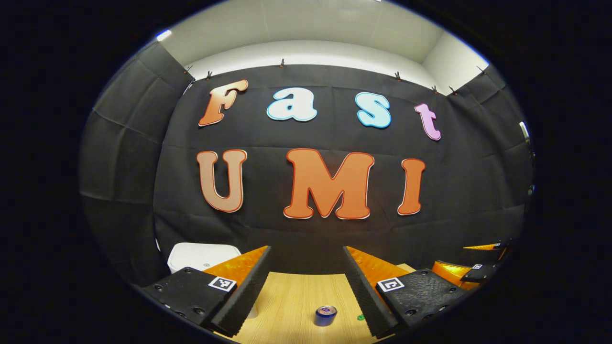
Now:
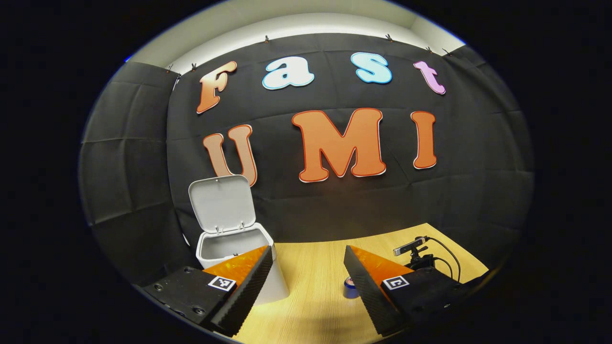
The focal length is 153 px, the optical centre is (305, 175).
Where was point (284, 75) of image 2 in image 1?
[288, 107]
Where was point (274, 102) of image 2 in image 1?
[273, 132]
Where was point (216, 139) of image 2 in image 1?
[210, 157]
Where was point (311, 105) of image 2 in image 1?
[308, 143]
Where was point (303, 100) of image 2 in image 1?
[301, 136]
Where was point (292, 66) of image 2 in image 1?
[298, 98]
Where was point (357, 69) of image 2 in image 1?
[359, 110]
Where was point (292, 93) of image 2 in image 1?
[293, 127]
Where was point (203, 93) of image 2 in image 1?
[210, 107]
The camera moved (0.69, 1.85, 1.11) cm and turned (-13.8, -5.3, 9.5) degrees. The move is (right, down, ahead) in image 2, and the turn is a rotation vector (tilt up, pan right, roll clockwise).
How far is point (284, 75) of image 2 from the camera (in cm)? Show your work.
Match in image 1: (288, 107)
Lens distortion: too large to triangulate
Depth: about 59.7 cm
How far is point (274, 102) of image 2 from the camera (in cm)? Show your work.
Match in image 1: (273, 132)
Lens distortion: too large to triangulate
Depth: about 61.9 cm
